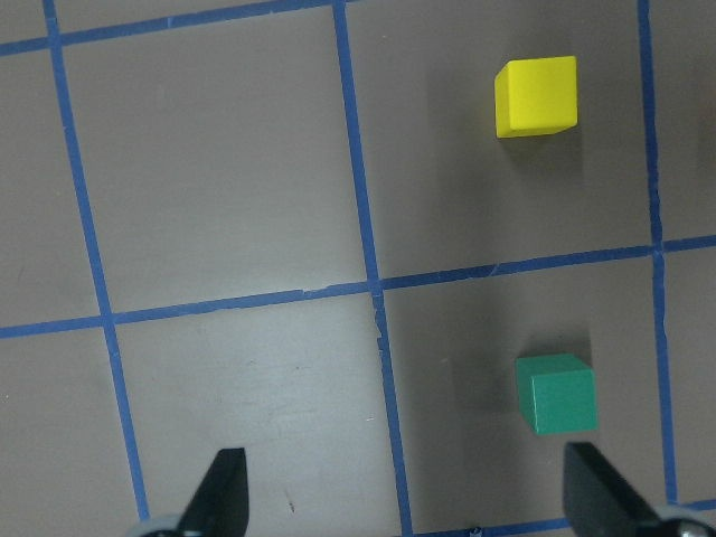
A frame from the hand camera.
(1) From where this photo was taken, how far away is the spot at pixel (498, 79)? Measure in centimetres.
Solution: 40.7
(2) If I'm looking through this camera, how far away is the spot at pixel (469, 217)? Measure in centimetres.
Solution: 44.0
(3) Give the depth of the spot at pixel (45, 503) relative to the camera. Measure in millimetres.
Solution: 484
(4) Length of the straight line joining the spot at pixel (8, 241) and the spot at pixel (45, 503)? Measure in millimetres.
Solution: 247
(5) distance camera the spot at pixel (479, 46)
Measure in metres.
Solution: 0.423
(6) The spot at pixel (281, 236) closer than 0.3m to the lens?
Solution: Nope
